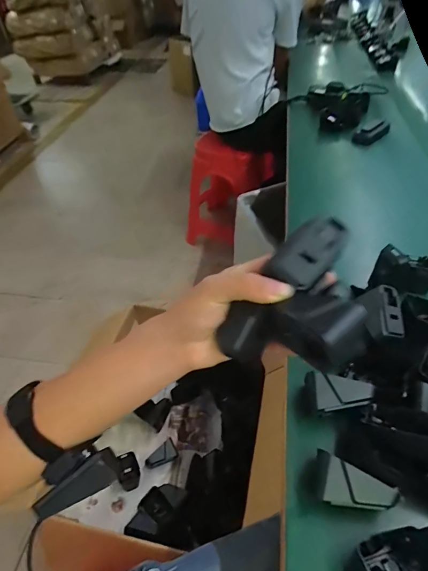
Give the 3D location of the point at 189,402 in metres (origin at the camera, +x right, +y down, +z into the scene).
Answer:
(-0.060, 0.279, 0.868)

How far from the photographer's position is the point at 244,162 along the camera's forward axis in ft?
5.238

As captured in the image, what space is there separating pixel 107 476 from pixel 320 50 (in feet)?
6.566

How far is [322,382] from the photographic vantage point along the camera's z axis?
37.2cm

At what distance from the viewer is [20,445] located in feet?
1.023

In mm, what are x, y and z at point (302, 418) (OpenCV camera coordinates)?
(94, 143, 388)

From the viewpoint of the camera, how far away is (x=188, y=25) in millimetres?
1377

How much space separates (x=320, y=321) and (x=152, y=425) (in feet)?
2.261

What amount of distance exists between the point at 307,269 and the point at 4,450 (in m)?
0.300

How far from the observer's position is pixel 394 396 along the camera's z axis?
1.191 ft

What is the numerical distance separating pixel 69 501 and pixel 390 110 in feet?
3.819

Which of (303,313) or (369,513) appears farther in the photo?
(369,513)

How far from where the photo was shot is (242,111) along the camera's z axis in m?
1.332

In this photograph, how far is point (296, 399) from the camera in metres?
0.404

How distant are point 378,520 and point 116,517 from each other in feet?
1.762

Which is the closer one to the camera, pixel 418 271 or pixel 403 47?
pixel 418 271

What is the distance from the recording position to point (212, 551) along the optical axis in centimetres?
42.0

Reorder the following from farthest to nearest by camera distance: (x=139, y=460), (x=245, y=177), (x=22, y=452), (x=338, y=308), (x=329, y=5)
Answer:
(x=329, y=5) → (x=245, y=177) → (x=139, y=460) → (x=22, y=452) → (x=338, y=308)

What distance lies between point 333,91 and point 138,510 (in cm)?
115.0

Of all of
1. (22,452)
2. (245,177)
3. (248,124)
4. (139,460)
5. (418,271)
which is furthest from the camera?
(245,177)

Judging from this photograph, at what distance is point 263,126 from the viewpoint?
1.447 meters

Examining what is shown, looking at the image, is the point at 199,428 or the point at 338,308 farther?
the point at 199,428

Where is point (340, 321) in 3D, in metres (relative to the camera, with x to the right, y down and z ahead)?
(0.083, 0.024, 0.237)
